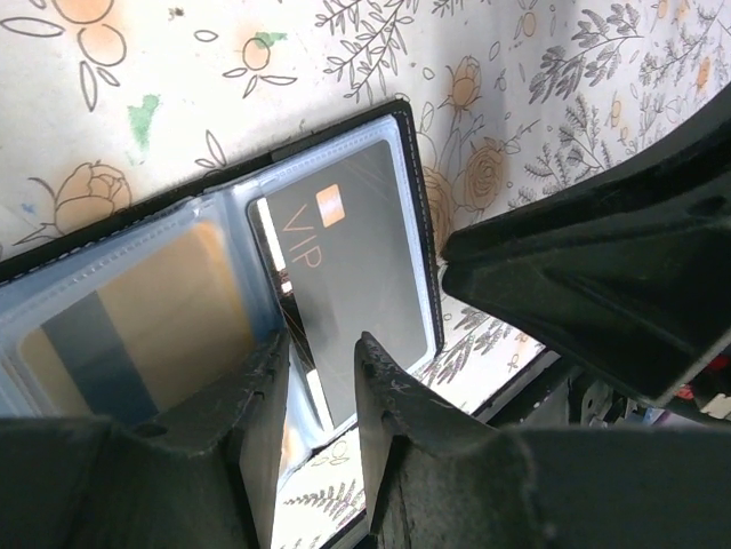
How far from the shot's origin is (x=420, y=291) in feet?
0.621

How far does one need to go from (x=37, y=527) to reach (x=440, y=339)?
7.38 inches

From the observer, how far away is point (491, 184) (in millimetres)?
215

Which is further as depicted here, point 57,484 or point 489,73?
point 489,73

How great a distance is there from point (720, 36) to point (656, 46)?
0.349ft

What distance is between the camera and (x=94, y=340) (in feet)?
0.376

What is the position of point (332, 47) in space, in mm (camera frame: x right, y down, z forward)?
(-10, -67, 146)

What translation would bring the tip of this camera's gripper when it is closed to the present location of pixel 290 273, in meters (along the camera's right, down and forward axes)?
(-0.008, -0.020, -0.001)

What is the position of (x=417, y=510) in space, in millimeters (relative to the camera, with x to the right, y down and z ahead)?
(6, 26, 55)

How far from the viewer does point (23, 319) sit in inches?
4.08

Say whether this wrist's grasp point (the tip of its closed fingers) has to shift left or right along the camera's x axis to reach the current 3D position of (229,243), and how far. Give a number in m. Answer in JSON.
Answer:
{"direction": "left", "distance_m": 0.023}

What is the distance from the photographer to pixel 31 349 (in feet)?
0.346

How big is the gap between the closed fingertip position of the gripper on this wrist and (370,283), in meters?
0.031

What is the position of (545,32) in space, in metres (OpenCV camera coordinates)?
(0.077, -0.104, 0.217)

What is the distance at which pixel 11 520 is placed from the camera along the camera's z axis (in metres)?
0.028

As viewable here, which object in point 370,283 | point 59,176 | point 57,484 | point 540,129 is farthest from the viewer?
point 540,129

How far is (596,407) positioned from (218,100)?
311mm

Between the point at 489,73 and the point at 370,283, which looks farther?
the point at 489,73

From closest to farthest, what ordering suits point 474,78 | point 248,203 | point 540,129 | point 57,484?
point 57,484 < point 248,203 < point 474,78 < point 540,129

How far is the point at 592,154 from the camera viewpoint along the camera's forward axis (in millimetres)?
272

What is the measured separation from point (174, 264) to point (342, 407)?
8.2 centimetres

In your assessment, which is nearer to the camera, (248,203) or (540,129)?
(248,203)

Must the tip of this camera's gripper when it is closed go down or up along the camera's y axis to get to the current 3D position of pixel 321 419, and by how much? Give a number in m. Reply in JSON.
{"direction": "down", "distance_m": 0.030}

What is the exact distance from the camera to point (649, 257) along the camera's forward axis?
5.96 inches

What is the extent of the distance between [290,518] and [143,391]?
8.4 centimetres

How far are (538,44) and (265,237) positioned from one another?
6.11 inches

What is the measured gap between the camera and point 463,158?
198mm
